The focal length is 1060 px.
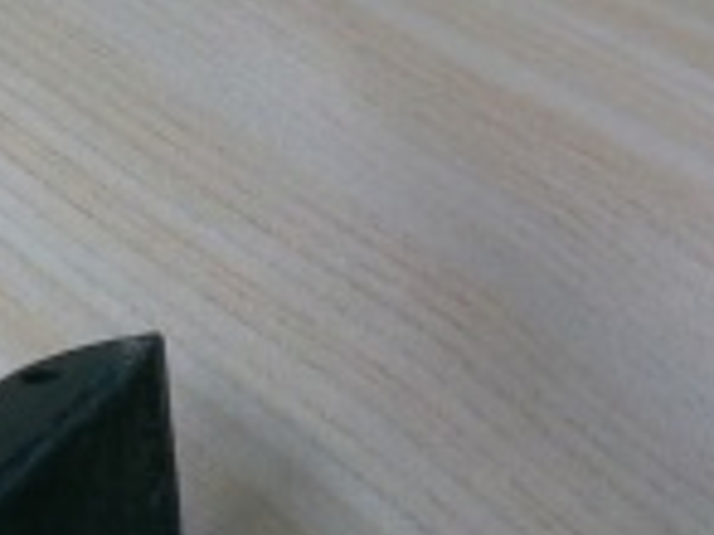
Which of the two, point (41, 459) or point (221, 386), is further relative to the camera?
point (221, 386)

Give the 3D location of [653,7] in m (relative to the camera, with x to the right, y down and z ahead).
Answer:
(0.036, -0.032, 0.126)

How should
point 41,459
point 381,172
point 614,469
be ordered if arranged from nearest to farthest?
point 41,459 → point 614,469 → point 381,172

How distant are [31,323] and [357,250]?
0.034 m

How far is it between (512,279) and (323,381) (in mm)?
22

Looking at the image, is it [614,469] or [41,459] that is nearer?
[41,459]

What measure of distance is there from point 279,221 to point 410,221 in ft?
0.047

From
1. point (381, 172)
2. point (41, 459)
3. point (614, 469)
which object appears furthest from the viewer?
point (381, 172)

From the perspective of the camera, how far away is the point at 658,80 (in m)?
0.120

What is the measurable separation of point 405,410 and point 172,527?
0.024m

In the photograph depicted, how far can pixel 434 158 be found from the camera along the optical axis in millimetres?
119

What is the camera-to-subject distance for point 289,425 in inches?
4.16

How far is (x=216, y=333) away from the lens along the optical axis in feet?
0.368

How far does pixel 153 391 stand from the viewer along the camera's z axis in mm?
81

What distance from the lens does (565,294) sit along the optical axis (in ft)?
0.354

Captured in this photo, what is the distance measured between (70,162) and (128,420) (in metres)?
0.056

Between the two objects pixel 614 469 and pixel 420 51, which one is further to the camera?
pixel 420 51

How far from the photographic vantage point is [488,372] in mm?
105

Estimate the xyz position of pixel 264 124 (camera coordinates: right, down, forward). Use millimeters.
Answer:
(-10, -16, 125)

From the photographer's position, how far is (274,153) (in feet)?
0.402

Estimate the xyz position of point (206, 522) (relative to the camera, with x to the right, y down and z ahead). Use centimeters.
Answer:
(-1.4, 2.4, 10.2)

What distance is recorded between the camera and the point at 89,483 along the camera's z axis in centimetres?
7.2
